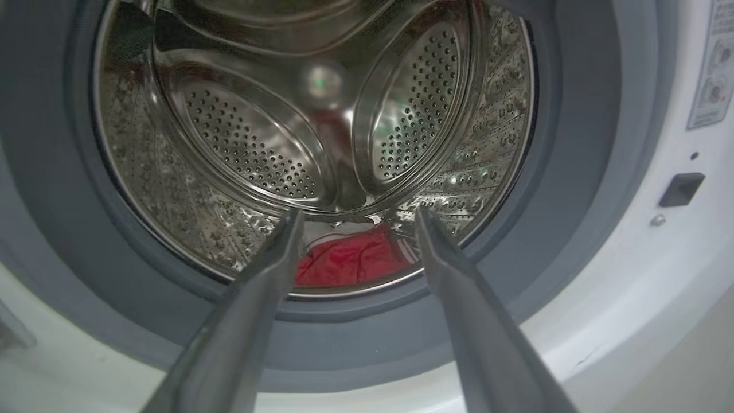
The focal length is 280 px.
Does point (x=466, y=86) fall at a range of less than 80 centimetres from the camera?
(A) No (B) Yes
B

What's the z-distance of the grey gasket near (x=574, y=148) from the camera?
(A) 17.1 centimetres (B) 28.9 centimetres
A

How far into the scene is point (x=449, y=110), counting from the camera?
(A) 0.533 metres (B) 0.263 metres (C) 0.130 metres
A

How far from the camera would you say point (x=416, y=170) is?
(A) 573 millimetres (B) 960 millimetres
A

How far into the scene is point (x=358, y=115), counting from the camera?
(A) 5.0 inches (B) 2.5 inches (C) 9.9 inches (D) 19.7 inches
D

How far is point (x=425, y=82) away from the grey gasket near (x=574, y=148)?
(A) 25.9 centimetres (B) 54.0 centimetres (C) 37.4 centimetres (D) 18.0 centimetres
C

